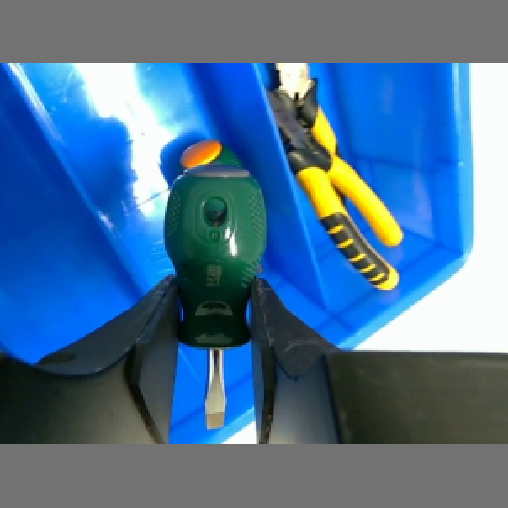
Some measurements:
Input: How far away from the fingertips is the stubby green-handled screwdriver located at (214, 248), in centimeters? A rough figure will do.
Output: Approx. 3 centimetres
